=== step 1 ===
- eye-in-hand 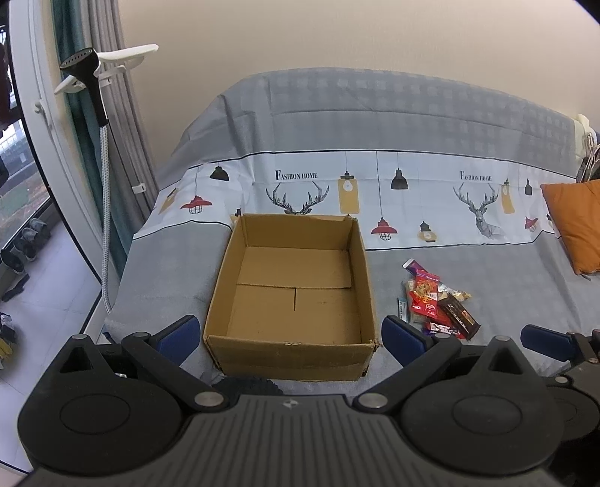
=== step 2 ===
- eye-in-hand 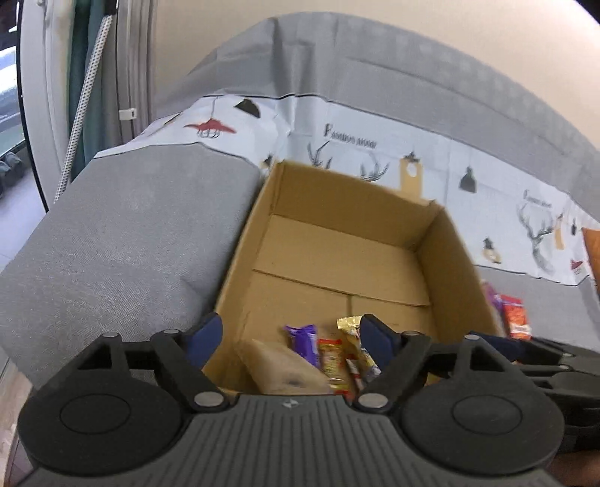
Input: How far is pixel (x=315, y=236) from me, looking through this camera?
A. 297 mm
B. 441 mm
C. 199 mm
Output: B
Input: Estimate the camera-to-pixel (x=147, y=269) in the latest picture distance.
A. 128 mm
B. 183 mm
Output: B
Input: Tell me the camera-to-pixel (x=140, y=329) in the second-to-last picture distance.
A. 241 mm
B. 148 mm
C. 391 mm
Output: C
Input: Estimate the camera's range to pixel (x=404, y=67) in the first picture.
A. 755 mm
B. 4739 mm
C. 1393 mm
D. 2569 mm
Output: A
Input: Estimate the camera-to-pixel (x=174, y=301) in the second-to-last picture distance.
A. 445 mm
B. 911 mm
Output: A
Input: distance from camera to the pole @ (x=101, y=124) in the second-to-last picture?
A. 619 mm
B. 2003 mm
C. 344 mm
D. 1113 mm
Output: A
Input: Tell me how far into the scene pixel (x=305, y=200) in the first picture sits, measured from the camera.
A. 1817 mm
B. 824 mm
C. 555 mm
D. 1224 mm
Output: B
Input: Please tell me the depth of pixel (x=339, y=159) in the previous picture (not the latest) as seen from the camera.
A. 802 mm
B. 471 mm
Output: A
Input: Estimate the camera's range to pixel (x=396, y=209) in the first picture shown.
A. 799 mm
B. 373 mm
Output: A
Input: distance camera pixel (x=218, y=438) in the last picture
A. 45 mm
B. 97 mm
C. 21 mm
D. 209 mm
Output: A
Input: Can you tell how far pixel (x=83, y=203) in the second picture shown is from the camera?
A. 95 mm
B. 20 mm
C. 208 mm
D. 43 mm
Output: C
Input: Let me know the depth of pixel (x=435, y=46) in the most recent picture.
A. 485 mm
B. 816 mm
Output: A
